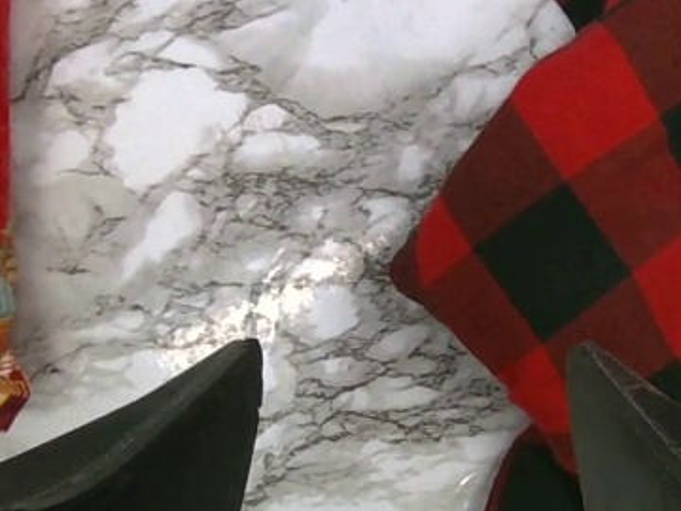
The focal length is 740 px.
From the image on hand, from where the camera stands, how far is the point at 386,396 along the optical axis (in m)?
0.298

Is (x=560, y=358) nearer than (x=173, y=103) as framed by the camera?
Yes

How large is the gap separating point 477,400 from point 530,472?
0.036m

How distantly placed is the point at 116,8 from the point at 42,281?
0.112 metres

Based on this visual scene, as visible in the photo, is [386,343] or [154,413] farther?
[386,343]

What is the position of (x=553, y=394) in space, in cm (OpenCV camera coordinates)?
(7.1, 4.7, 24.0)

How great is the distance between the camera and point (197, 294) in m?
0.304

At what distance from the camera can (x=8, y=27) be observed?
29.2cm

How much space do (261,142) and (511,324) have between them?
128 millimetres

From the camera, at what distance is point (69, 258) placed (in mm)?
309

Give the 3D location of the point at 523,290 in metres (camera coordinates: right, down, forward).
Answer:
(0.059, 0.011, 0.235)

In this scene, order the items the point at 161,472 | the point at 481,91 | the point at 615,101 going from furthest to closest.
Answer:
the point at 481,91, the point at 615,101, the point at 161,472

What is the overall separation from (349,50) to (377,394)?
0.139 m

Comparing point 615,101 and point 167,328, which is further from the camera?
point 167,328

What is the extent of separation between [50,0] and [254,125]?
0.309 feet

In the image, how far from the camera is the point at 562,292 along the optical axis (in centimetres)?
23.3

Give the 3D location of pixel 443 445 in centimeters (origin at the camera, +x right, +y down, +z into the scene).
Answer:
(4.2, 7.7, 29.6)

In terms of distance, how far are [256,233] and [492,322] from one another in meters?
0.109

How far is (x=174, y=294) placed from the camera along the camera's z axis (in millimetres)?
305

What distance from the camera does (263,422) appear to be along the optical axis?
0.988ft

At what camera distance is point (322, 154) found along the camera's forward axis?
301mm

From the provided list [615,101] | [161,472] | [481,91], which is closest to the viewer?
[161,472]

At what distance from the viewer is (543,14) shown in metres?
0.296
